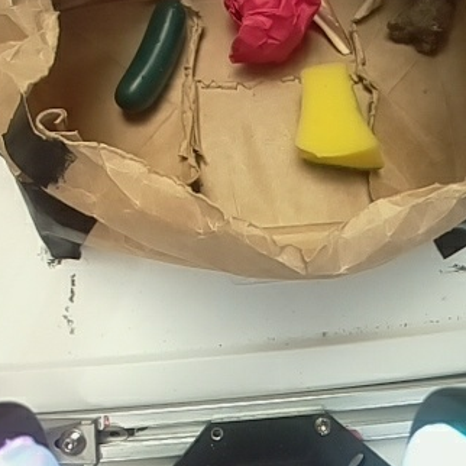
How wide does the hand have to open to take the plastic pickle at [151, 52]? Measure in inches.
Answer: Maybe 1 in.
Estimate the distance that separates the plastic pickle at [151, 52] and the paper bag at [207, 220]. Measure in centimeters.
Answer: The distance is about 16 cm.
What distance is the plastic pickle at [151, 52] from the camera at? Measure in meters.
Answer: 0.28 m.
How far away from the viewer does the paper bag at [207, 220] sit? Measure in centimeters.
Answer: That's 17 cm.
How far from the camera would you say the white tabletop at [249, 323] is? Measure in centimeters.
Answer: About 29 cm from the camera.
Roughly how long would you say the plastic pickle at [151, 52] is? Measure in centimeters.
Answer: Maybe 7 cm.
